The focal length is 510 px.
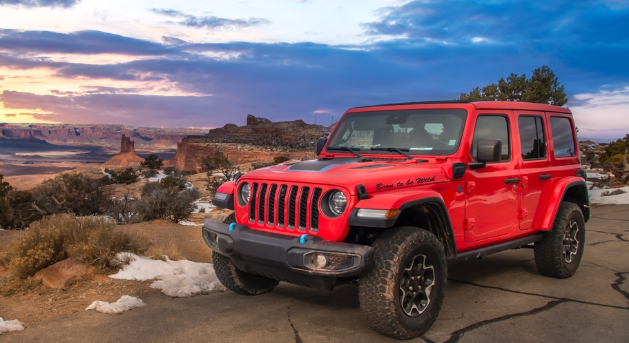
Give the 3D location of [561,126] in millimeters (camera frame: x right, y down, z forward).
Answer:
(3363, -610, 6958)

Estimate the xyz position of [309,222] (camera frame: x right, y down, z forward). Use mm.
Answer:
(-42, 437, 4328)

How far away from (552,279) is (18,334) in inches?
239

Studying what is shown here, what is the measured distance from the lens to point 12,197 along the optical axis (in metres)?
16.6

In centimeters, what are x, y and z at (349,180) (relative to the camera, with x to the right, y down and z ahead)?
(29, 8, 425)

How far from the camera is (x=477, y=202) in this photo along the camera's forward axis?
5.24 meters

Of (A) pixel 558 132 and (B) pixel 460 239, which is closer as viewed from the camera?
(B) pixel 460 239

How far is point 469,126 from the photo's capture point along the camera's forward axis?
532cm

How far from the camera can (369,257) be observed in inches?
158

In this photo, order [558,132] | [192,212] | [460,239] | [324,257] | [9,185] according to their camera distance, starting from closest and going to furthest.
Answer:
[324,257] < [460,239] < [558,132] < [192,212] < [9,185]

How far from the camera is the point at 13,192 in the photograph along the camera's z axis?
17557 mm

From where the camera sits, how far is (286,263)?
423 cm

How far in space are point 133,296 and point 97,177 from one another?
1537 inches

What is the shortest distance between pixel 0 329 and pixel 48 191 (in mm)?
13726

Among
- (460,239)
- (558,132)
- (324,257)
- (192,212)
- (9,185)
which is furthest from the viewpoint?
(9,185)

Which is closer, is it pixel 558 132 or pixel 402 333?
pixel 402 333

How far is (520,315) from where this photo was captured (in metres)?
5.08

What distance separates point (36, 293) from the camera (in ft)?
19.0

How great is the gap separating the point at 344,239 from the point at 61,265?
13.4ft

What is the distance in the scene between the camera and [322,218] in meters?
4.27

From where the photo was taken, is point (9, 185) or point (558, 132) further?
point (9, 185)

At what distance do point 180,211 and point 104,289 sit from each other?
762 centimetres

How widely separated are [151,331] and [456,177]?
10.5 ft
